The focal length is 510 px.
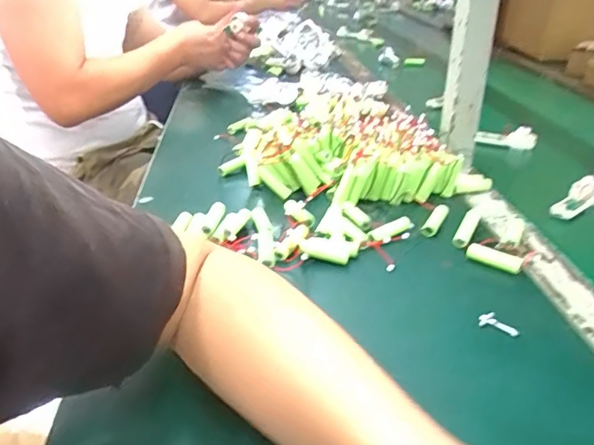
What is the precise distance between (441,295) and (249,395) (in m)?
0.225

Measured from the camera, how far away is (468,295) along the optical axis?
0.450 m

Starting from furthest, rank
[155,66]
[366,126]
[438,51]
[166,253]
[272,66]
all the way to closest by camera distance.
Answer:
[438,51] > [272,66] > [155,66] > [366,126] > [166,253]

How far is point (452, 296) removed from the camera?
454 mm

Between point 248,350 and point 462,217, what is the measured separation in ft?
1.142

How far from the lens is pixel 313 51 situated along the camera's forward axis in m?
1.401

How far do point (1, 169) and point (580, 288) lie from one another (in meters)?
0.464

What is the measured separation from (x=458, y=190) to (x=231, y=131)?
0.382 metres

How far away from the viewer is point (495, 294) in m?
0.446

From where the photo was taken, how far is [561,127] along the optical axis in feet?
3.554

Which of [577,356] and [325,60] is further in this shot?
[325,60]

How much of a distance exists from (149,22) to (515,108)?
844mm

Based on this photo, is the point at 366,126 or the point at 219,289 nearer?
the point at 219,289

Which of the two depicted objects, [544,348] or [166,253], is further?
[544,348]

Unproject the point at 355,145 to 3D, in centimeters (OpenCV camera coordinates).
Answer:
(7.2, -9.4, 62.5)

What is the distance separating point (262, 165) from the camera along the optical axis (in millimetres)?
611

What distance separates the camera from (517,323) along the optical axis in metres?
0.410

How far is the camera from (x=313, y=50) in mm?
1396

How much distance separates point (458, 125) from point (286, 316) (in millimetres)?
482

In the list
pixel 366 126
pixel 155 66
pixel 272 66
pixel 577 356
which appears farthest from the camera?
pixel 272 66

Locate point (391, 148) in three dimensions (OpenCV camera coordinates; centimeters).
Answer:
(11.9, -9.3, 63.8)

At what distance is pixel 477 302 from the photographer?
0.442 metres

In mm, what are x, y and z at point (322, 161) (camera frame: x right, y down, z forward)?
(32, -77, 642)
